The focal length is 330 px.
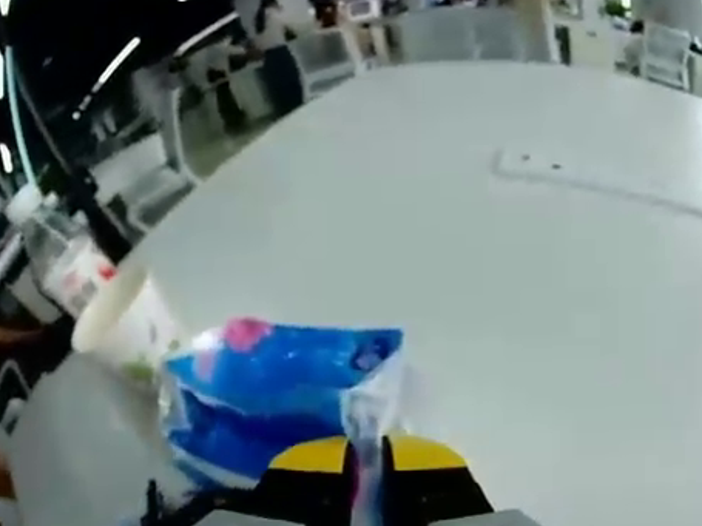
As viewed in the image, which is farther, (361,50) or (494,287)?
(361,50)

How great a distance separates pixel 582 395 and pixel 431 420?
80mm

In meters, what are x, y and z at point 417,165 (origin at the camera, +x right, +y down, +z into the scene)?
(0.068, -0.101, 0.323)

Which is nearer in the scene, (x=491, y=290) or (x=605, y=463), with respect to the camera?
(x=605, y=463)

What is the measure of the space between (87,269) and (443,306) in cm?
24.0

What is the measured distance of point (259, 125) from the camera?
3.331m

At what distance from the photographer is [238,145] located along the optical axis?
304.3 centimetres

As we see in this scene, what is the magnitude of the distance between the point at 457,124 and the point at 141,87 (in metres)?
4.656

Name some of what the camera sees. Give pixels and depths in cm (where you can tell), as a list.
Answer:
- bench [588, 315]: 15.3 cm
- blue packet [280, 391]

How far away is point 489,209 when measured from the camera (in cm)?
24.4

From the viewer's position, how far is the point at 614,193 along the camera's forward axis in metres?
0.216

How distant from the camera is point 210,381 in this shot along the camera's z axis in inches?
6.47

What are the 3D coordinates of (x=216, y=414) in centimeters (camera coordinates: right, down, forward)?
(-7.2, 8.0, 15.1)

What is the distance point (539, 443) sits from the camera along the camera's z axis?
116 mm

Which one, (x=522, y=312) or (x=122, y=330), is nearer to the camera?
(x=122, y=330)

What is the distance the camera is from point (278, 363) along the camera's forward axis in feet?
0.559

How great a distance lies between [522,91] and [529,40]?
1.363 ft

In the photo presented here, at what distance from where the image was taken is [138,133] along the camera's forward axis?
3407 mm
